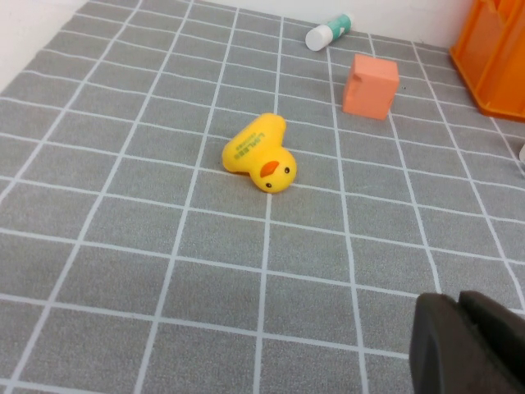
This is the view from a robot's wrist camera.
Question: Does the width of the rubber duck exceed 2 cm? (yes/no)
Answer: Yes

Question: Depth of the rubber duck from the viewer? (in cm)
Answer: 29.2

